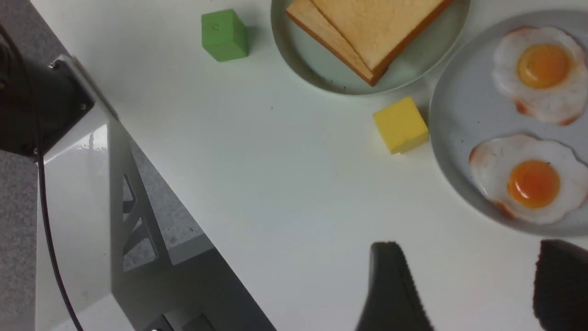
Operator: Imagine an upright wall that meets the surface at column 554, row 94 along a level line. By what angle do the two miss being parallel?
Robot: roughly 89 deg
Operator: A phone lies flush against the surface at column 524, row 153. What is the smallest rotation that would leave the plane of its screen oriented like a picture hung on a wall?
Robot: roughly 86 deg
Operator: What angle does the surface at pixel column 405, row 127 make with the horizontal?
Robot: roughly 0 deg
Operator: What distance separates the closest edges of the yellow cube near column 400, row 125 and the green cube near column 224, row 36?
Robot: roughly 156mm
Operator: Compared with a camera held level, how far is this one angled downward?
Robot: roughly 70 deg
